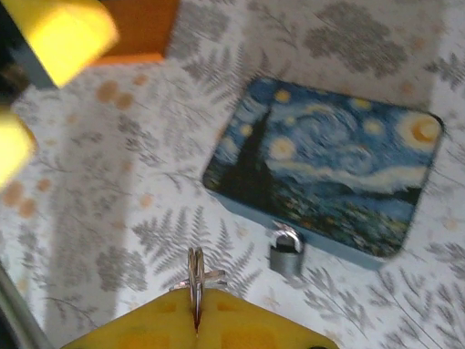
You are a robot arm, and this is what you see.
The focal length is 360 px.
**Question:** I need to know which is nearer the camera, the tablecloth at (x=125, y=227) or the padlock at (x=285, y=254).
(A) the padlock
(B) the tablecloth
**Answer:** A

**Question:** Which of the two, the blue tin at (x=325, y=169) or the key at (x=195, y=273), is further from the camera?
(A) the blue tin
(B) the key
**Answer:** A

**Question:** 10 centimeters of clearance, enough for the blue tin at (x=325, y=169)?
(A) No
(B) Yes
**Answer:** A

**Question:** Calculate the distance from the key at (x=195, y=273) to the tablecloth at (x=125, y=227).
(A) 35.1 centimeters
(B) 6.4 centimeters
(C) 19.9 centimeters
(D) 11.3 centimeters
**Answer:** A

